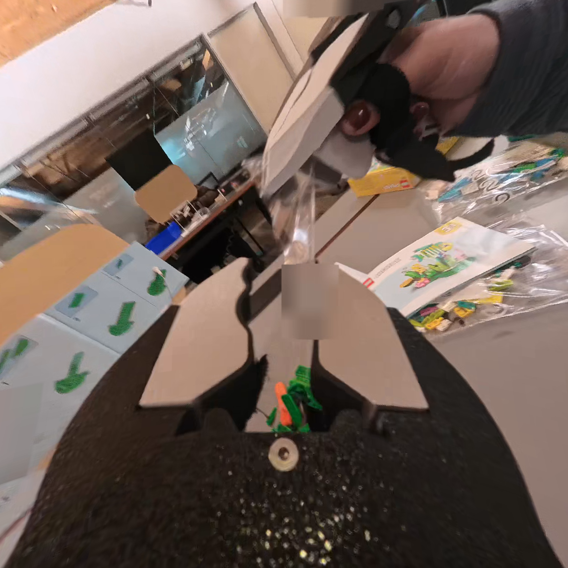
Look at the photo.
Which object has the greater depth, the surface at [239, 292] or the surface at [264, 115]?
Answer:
the surface at [264, 115]
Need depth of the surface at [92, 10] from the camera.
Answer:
2.72 meters
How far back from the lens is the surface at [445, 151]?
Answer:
0.62 meters
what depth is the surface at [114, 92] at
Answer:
2.98 meters
